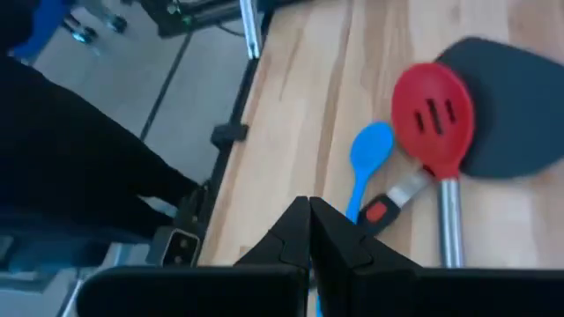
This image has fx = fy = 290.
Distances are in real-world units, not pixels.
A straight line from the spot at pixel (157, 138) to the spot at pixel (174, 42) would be 0.932m long.
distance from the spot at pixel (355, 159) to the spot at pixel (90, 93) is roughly 2.952m
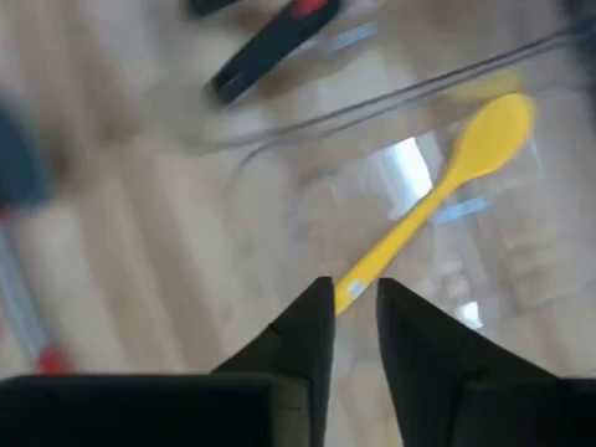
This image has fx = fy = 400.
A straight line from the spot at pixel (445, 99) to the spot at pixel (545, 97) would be 0.070m long.
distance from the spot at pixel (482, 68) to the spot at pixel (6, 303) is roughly 0.423m
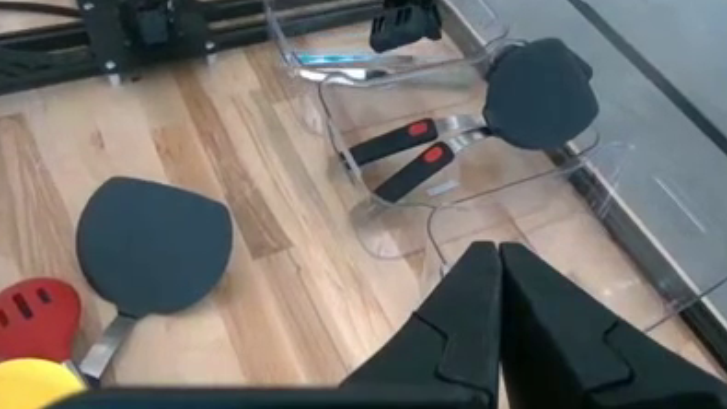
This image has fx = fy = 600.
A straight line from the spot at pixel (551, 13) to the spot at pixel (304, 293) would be 2.202m long.
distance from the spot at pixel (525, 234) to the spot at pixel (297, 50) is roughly 0.362m
